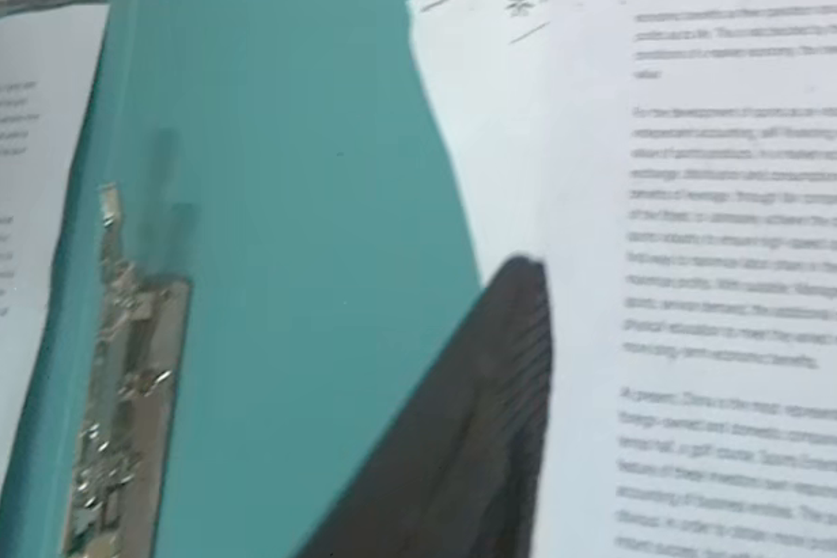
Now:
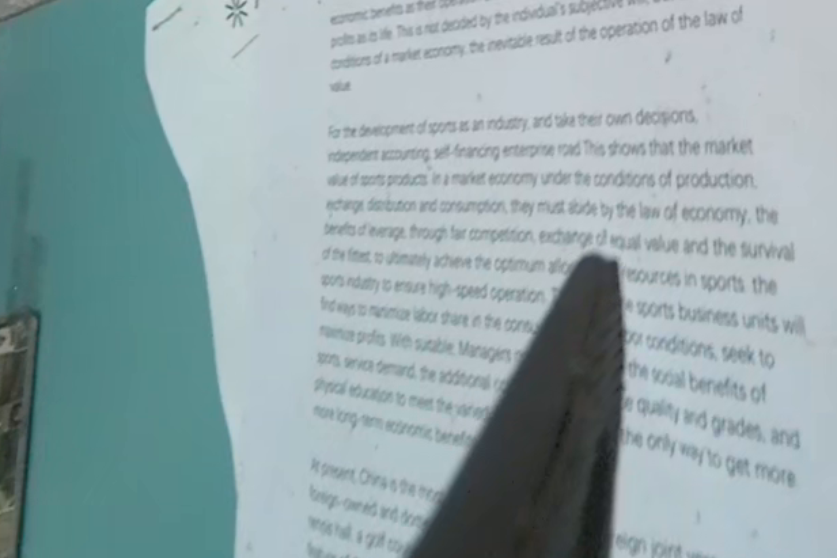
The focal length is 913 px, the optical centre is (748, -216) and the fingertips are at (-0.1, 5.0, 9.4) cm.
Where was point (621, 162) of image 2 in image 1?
out of view
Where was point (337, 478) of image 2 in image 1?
[654, 402]
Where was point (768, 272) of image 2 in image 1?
out of view
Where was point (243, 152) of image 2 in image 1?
[526, 126]
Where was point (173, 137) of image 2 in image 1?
[438, 109]
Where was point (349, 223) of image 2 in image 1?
[662, 189]
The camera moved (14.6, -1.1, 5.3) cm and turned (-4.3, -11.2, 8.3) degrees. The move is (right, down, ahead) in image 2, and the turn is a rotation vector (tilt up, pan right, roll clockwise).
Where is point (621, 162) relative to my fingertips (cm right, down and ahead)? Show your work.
Same point in image 1: out of view, so can't triangulate
Depth ≈ 18.9 cm
Right of the camera ≈ -2.6 cm
Down from the camera ≈ 7.3 cm
From the fingertips = (right, down, depth) − fingertips = (-2.6, 7.3, 18.9) − (-0.1, 5.0, 9.4) = (-2.5, 2.3, 9.5) cm
Between the fingers? no
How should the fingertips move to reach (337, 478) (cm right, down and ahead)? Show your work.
Same point in image 1: (654, 402)
Lens distortion: small
Corrected for the turn = (654, 402) rotated by (4.3, 11.2, -8.3) degrees = (915, 305)
Disparity in x = 915 − 337 = 578 px
Pixels from centre = 915 − 748 = 167 px
Depth = (focal length × move right − pixels from centre × move ahead) / disparity = (913 × 14.6 − 167 × 5.3) / 578 = (13329.8 − 885.1) / 578 = 12444.7 / 578 = 21.5 cm
Right of the camera ≈ -9.6 cm
Down from the camera ≈ 15.4 cm
From the fingertips = (right, down, depth) − fingertips = (-9.6, 15.4, 21.5) − (-0.1, 5.0, 9.4) = (-9.5, 10.4, 12.1) cm
Between the fingers? no
